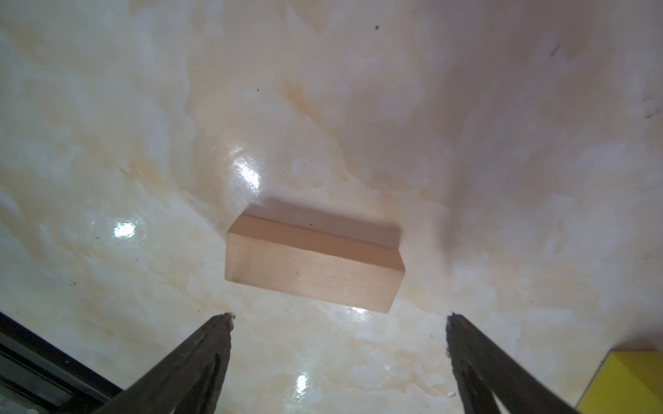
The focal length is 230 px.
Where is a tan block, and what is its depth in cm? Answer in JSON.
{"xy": [315, 265], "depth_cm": 9.5}
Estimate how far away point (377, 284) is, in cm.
9.8
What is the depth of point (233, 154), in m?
0.094
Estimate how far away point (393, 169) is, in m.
0.094
